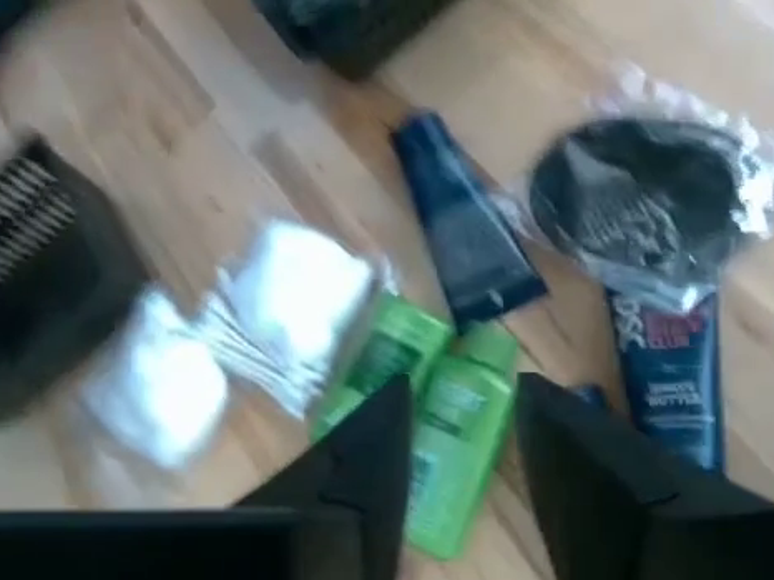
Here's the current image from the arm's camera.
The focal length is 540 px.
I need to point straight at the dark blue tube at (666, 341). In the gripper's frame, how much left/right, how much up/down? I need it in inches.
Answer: You'd move 3.5 in to the right and 1.4 in down.
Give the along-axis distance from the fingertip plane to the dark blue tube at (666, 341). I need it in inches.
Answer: It's 4.0 in.
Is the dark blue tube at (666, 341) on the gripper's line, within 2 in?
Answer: No.
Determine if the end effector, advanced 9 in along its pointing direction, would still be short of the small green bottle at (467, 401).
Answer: No.
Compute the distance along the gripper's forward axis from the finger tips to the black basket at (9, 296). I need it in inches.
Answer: 8.9 in along the approach axis.
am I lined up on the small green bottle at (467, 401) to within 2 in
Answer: No.
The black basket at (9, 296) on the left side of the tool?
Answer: Yes.
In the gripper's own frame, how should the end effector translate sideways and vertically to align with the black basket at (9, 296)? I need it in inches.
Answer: The sideways and vertical offset from the gripper's axis to the black basket at (9, 296) is 10.9 in to the left and 2.5 in down.
